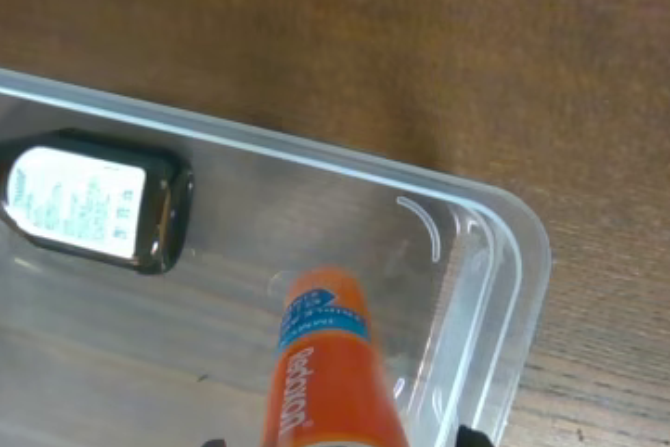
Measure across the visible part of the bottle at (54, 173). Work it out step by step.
Real size ≈ 4.8 cm
Edge pixels: (37, 244), (65, 131)
Size in pixels = sqrt((65 - 37)^2 + (244 - 131)^2) = 116 px
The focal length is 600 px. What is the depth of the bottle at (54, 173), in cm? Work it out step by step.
Depth = focal length * real size / size in pixels = 600 * 4.8 / 116 = 24.8 cm
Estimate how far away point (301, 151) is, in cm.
25.8
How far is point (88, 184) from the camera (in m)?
0.239
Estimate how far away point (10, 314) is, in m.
0.296
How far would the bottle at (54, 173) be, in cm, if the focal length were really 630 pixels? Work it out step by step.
Depth = focal length * real size / size in pixels = 630 * 4.8 / 116 = 26.1 cm
